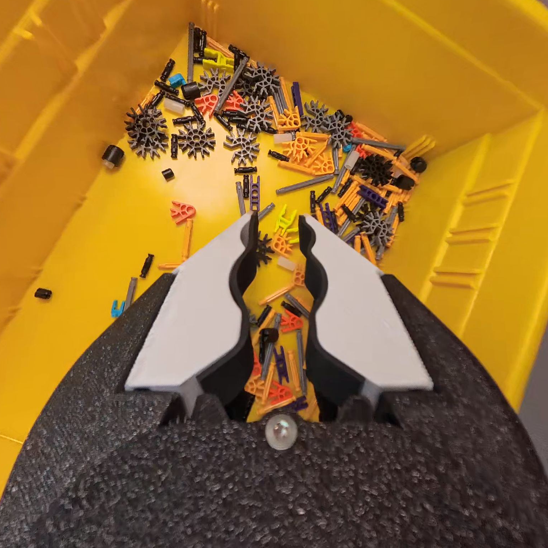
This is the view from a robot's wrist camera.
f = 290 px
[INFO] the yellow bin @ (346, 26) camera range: 131 millimetres.
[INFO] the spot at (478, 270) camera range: 126 millimetres.
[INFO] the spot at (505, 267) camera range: 117 millimetres.
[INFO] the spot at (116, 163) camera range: 163 millimetres.
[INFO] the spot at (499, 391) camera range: 64 millimetres.
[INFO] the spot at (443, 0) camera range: 105 millimetres.
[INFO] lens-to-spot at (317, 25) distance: 137 millimetres.
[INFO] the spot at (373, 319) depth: 80 millimetres.
